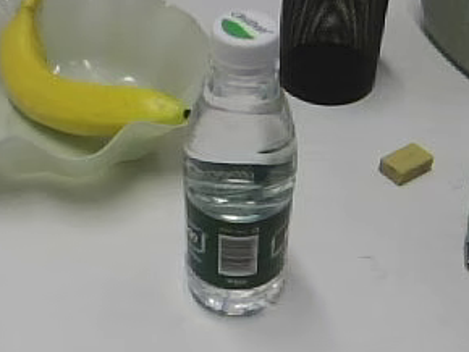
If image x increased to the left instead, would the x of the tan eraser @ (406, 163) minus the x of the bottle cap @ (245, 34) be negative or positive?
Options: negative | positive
negative
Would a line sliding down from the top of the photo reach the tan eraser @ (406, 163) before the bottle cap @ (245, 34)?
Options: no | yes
no
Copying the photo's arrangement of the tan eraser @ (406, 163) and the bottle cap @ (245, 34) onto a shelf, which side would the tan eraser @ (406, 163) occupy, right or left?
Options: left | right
right
